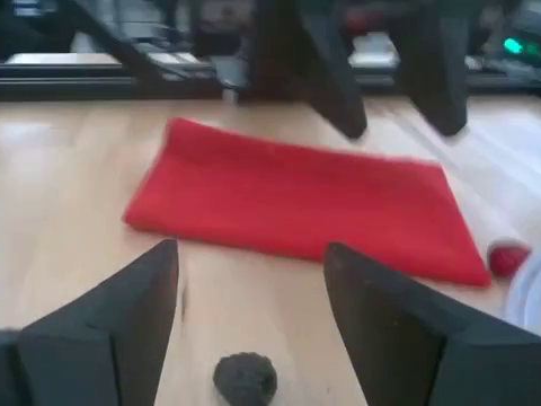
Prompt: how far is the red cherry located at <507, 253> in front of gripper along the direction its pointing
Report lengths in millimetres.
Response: 100 millimetres.

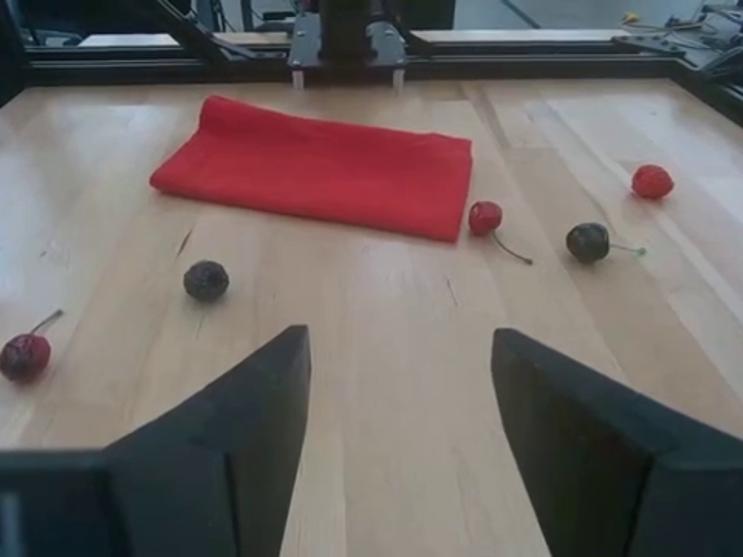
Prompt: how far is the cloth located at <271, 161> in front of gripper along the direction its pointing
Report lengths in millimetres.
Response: 305 millimetres.

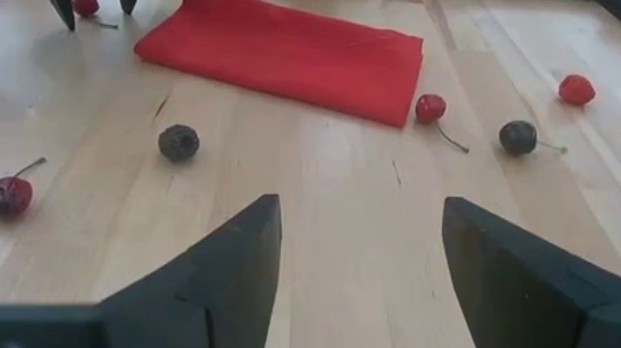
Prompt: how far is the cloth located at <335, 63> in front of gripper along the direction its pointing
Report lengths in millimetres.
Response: 281 millimetres.

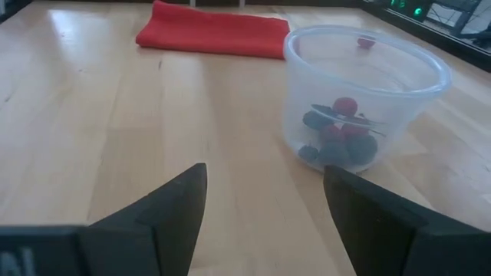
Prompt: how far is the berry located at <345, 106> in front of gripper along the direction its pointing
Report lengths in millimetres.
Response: 58 millimetres.

